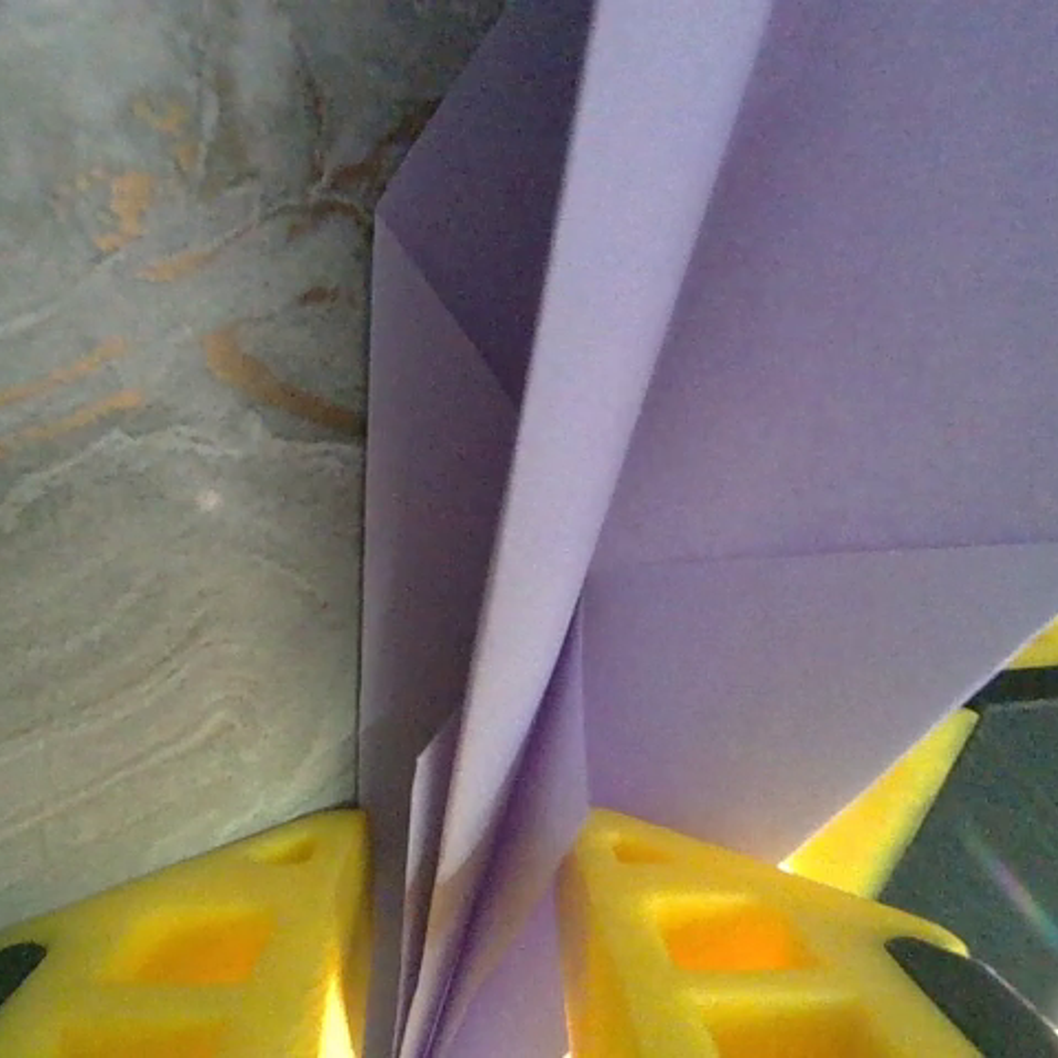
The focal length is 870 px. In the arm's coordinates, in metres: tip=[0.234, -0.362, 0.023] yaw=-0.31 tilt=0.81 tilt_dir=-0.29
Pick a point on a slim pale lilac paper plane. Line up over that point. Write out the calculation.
Slim pale lilac paper plane: at (752, 413)
Spot straight below the gripper: (459, 855)
Error right in the picture ≈ 0.022 m
Error up in the picture ≈ 0.047 m
Picture right, in the arm's axes = (cos(yaw), sin(yaw)) = (cos(-0.31), sin(-0.31)) = (0.952, -0.305)
Picture up, in the arm's axes = (-sin(yaw), cos(yaw)) = (0.305, 0.952)
Move = error right · picture right + error up · picture up = 0.022 · (0.952, -0.305) + 0.047 · (0.305, 0.952) = (0.035, 0.038) m
New position = tip + move = (0.234, -0.362) + (0.035, 0.038) = (0.269, -0.324) m
Length of the move = √(0.035² + 0.038²) = 0.052 m
Already lined up (within 0.02 m)? 0.052 ≥ 0.02, so no
